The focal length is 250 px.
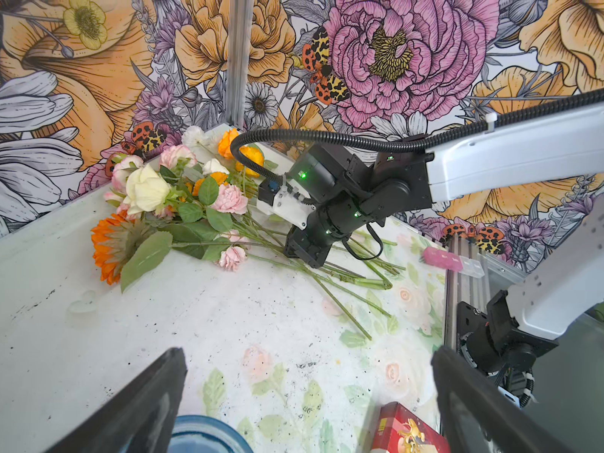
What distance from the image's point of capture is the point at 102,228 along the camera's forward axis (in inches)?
14.56

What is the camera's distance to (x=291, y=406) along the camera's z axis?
36.2 centimetres

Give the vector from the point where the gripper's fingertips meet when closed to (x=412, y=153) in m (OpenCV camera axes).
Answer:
(0.119, -0.124, 0.178)

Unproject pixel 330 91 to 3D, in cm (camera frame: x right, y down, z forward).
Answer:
(7.3, -32.1, 63.4)

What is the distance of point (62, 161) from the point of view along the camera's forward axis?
446 mm

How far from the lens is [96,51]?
1.339 feet

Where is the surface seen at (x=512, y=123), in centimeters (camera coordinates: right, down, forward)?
(19.3, -8.8, 22.4)

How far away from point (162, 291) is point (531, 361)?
564mm

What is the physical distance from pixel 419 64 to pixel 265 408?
25.41 inches

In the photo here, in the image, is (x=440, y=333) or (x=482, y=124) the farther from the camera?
(x=440, y=333)

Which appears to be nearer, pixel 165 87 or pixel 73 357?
pixel 73 357

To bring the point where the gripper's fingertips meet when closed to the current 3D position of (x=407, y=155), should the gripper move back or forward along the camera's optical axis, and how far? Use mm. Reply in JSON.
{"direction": "forward", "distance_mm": 180}

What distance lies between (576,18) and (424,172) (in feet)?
1.42

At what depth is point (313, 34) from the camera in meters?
0.58

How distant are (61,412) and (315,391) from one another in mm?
304

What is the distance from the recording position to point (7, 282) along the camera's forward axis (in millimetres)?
371

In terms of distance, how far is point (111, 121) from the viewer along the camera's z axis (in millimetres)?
486

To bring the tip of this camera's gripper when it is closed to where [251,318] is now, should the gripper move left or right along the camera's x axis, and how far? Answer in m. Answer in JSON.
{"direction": "left", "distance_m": 0.084}

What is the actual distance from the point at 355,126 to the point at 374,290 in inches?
15.43

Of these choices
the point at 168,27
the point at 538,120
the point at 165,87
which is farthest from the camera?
the point at 165,87

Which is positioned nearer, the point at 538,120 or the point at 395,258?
the point at 538,120

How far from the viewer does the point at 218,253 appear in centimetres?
44.5

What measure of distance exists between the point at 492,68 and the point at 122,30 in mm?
671

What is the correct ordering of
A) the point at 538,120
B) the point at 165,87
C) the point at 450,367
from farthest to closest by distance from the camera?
the point at 165,87
the point at 538,120
the point at 450,367

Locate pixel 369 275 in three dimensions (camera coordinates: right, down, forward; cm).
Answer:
(14.1, 9.5, 53.4)

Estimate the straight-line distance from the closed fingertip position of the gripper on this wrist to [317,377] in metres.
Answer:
0.34

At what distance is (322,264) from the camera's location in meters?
0.40
